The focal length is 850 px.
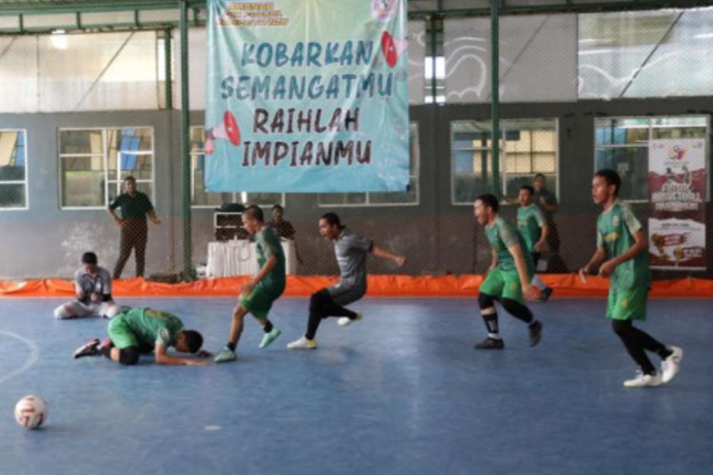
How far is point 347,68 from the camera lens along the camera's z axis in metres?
13.8

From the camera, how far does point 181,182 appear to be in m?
18.0

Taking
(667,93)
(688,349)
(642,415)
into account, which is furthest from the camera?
(667,93)

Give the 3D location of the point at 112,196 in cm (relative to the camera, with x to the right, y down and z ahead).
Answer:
(-532, -89, 1850)

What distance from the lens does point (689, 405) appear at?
260 inches

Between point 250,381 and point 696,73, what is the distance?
41.7 ft

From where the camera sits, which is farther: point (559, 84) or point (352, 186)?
point (559, 84)

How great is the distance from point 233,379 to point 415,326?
3.65m

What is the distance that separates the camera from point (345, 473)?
5023 mm

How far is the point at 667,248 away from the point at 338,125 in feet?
20.9

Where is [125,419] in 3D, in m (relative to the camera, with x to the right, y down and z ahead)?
(-1.72, 1.36, 6.35)

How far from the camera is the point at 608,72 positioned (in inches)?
667

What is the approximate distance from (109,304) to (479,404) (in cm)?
683

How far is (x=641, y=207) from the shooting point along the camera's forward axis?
1720 cm

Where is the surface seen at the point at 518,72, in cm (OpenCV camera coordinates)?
(328, -335, 1727)

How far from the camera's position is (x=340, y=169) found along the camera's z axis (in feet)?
45.5

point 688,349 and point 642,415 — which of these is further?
point 688,349

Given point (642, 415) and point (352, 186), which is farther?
point (352, 186)

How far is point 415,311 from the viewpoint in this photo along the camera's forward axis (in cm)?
1226

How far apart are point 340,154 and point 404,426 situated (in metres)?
8.28

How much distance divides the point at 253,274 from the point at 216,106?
3178 mm

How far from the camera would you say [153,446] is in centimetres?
563

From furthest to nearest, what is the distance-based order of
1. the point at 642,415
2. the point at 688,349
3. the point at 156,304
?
the point at 156,304, the point at 688,349, the point at 642,415
